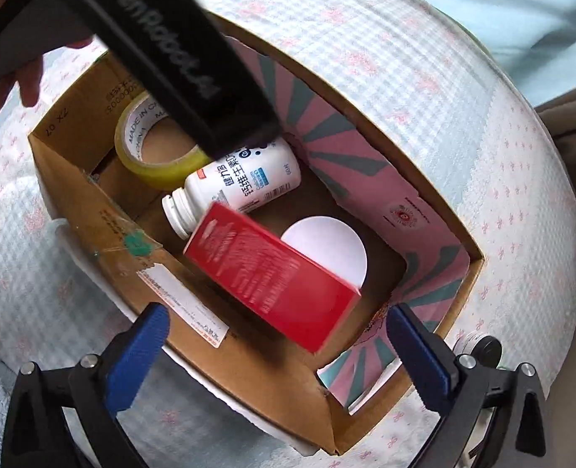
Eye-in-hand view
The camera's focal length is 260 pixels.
Locate a red carton and estimate the distance from the camera (m). (Use "not visible" if it's out of view.) Answer: column 272, row 278, 0.136 meters
which is nearer, pixel column 473, row 102 or the yellow tape roll
(Use "not visible" if it's out of view.) Answer: the yellow tape roll
